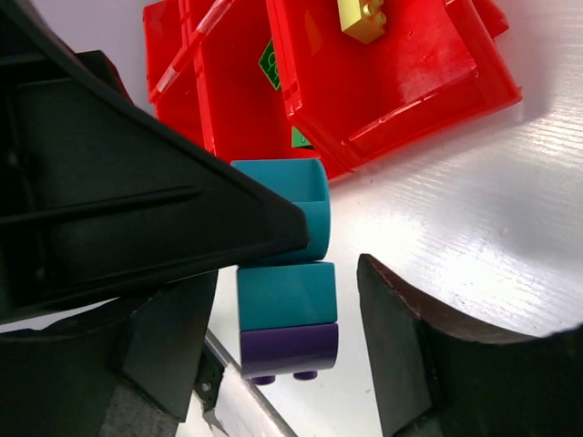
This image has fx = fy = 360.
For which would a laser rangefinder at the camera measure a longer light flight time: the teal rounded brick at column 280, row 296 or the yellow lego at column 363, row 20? the yellow lego
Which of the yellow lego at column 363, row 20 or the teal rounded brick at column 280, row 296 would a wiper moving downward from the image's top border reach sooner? the yellow lego
